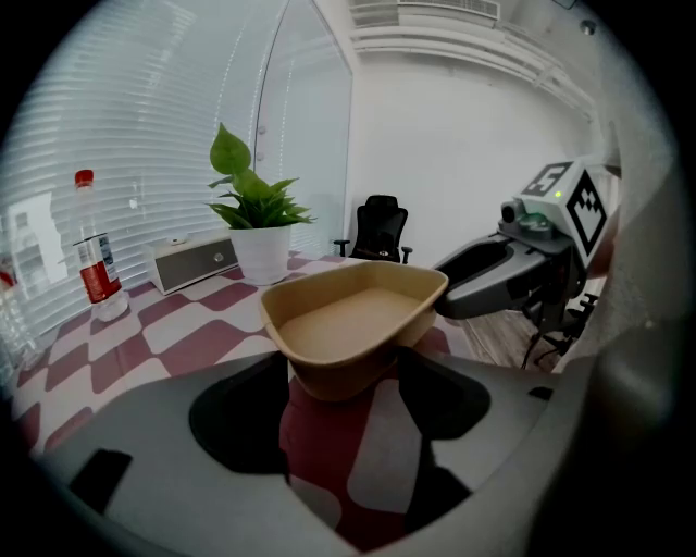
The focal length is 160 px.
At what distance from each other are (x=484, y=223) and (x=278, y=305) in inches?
76.87

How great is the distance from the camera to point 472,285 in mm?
111

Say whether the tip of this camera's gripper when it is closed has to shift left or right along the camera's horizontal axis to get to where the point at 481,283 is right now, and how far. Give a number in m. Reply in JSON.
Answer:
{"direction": "right", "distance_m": 0.096}

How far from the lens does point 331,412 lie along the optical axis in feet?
0.296

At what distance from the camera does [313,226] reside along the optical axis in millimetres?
997

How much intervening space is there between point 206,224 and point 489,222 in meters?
2.115

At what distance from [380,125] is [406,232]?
1136 millimetres

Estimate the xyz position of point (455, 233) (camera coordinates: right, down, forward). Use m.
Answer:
(1.099, -0.427, 1.445)

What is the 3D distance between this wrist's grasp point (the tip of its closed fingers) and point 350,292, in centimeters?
10.2

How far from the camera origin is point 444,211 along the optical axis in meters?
1.410

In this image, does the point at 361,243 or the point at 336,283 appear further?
the point at 361,243

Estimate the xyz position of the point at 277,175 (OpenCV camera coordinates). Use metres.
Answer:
(-0.292, -0.432, 0.614)

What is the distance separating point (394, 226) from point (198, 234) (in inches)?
58.36

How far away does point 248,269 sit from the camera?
241 mm

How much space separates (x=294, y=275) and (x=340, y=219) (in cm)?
120.6

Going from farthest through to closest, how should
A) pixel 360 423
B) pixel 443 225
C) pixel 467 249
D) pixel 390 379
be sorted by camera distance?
pixel 443 225
pixel 467 249
pixel 390 379
pixel 360 423

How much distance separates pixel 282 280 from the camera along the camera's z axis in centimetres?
28.6

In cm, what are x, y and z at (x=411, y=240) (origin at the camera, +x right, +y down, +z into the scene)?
(67.5, -35.8, 159.5)

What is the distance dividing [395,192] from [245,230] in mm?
1616

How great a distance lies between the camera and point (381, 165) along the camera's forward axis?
142.8cm

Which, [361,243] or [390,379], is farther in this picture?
[361,243]

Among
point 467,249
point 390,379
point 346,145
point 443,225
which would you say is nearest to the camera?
point 390,379

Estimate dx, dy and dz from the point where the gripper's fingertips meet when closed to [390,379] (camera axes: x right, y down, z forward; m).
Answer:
(0.029, 0.030, 0.008)

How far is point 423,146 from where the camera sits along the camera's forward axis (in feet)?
4.113

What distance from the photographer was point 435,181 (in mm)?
1340

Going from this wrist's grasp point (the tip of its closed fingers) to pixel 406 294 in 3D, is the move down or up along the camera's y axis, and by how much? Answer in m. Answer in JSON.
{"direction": "up", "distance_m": 0.030}
